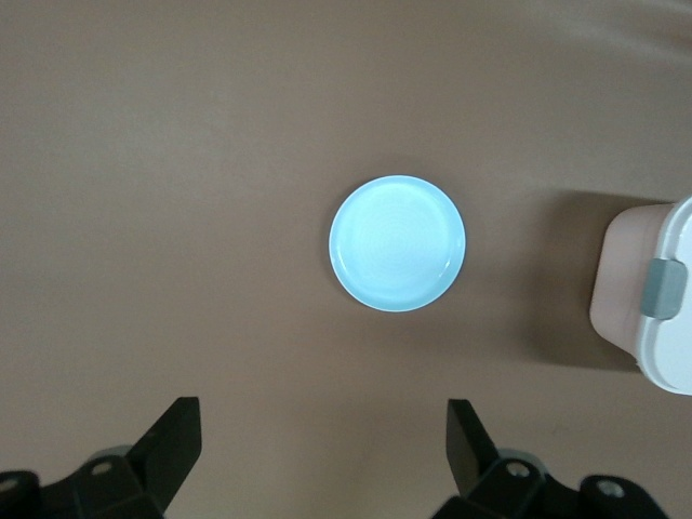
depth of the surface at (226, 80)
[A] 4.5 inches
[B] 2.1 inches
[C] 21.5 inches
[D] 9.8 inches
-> C
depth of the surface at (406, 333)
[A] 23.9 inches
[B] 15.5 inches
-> A
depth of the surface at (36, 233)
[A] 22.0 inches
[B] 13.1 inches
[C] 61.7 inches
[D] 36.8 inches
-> A
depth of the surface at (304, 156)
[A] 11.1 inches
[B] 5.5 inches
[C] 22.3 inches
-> C
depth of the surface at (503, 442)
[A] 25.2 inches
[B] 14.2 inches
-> A
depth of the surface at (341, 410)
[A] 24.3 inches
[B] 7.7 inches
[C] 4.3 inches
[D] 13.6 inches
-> A
